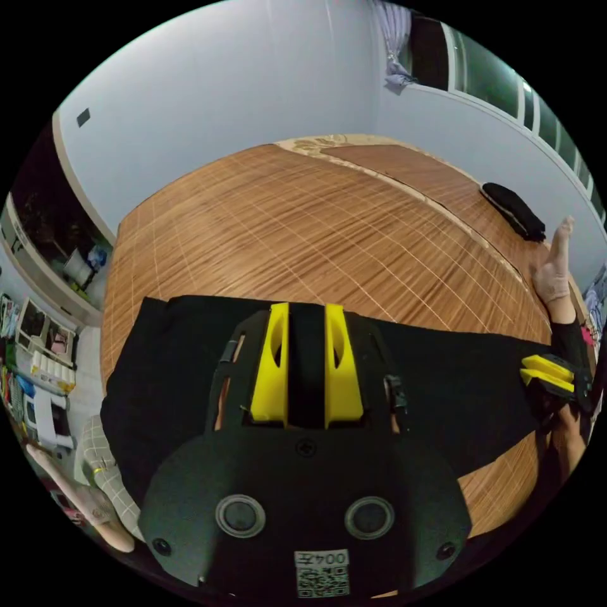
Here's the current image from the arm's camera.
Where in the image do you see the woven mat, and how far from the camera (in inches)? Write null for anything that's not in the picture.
304,222, 14.9 inches
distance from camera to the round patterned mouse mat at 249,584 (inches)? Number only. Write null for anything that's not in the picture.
null
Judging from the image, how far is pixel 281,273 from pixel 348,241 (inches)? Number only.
6.0
